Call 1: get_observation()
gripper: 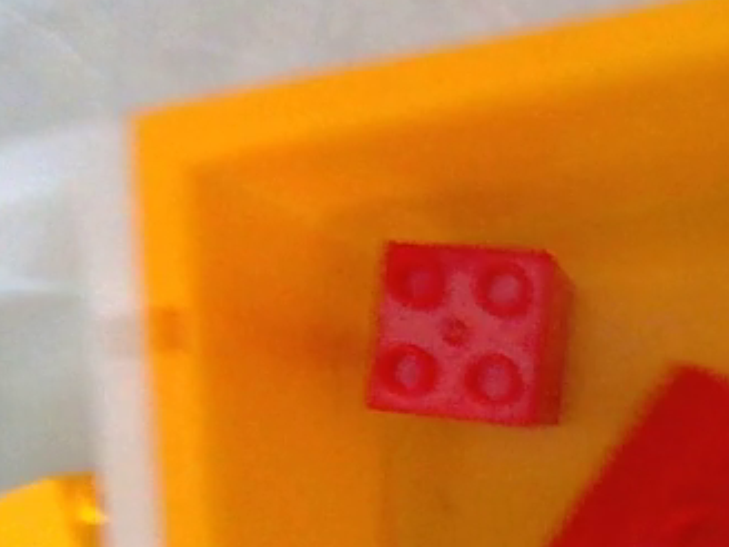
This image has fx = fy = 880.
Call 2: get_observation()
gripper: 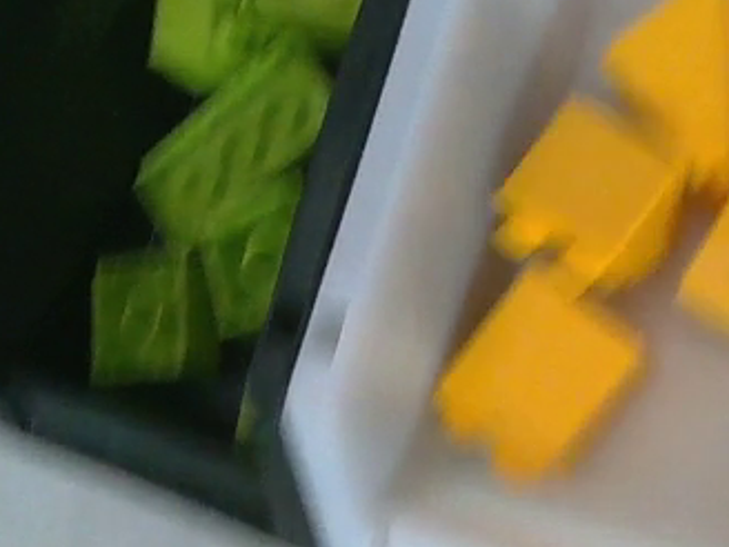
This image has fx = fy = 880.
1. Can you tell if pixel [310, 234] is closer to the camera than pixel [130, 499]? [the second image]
Yes
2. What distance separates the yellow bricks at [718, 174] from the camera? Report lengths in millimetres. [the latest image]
Somewhere near 189mm.
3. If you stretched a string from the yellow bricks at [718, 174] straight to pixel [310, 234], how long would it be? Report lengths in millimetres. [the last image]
My estimate is 90mm.
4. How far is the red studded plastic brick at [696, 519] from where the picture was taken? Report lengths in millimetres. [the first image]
The camera is 136mm from the red studded plastic brick at [696, 519].
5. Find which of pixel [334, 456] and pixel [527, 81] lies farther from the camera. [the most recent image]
Pixel [527, 81] is further.
